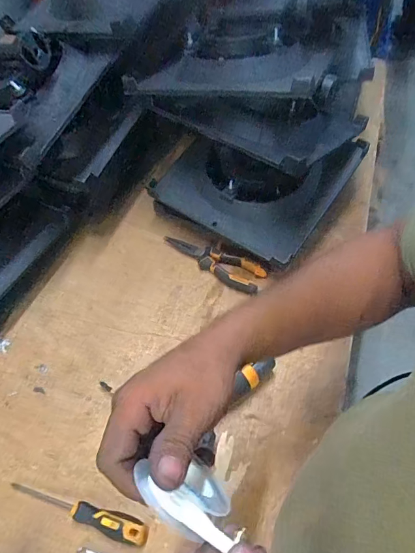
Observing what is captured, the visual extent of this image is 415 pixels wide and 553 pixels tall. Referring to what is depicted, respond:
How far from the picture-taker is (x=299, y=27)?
34.70 inches

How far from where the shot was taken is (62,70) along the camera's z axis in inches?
25.00

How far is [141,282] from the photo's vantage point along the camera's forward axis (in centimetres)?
71.7

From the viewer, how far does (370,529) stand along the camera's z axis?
9.17 inches

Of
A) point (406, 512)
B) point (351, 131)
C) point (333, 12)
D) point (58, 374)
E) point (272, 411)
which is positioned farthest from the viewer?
point (333, 12)

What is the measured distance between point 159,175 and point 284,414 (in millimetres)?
452

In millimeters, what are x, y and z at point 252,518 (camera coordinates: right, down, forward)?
(55, 297, 491)

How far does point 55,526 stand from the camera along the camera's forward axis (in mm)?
516

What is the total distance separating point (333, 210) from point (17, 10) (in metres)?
1.15

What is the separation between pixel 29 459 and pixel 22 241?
0.34 m

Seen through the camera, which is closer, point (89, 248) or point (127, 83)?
point (127, 83)

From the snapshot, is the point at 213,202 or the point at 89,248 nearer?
the point at 213,202

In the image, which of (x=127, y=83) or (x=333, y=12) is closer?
(x=127, y=83)

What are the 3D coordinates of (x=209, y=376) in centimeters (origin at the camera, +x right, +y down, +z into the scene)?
(0.1, 6.6, 26.3)

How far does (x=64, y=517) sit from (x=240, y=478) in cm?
23.0

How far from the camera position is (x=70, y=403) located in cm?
60.4

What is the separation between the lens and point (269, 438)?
1.798ft

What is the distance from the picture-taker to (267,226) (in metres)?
0.66

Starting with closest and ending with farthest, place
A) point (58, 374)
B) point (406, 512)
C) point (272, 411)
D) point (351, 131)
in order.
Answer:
point (406, 512) → point (272, 411) → point (58, 374) → point (351, 131)

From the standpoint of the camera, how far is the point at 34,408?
1.988 ft

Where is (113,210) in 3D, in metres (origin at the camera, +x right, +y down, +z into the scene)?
(-0.178, -0.125, 0.750)

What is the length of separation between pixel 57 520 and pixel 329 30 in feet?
3.37

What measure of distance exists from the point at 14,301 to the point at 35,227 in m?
0.13
